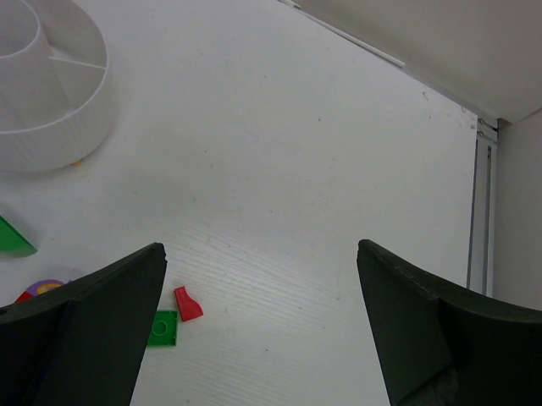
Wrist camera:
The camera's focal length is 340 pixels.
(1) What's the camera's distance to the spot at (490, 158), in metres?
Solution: Roughly 0.571m.
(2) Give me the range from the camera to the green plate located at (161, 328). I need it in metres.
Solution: Roughly 0.302m.
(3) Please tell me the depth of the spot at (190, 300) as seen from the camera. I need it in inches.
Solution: Roughly 12.3in.
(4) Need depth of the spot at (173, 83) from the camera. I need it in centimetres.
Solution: Roughly 39.9cm.
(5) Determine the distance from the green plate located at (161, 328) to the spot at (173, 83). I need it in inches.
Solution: Roughly 10.9in.
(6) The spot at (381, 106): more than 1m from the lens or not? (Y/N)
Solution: N.
